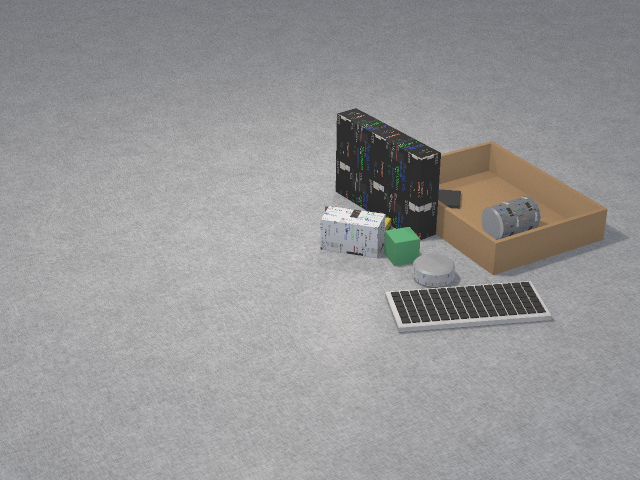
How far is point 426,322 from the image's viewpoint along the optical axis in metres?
2.324

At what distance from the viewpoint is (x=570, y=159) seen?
2992mm

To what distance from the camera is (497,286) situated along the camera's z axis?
7.988 feet

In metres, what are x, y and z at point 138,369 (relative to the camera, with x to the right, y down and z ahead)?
(-0.328, 0.234, 2.206)

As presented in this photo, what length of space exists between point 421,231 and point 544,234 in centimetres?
26.3

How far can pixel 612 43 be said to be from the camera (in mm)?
3710

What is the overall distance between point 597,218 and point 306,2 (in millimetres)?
1726

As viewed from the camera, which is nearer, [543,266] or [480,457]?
[480,457]

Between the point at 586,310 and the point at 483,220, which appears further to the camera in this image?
the point at 483,220

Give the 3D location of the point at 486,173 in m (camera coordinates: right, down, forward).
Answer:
(0.397, -0.159, 2.913)

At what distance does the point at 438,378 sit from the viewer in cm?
218.9

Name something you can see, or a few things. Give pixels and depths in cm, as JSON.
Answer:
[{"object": "box", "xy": [387, 172], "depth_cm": 263.9}, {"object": "can", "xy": [433, 270], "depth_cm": 245.2}]

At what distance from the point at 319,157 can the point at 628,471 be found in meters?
1.272

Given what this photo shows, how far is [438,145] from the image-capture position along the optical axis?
305.6 centimetres

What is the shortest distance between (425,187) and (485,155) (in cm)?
37.9

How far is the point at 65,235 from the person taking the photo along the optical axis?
263.7 centimetres

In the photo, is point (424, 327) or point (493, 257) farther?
point (493, 257)

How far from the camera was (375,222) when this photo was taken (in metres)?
2.545
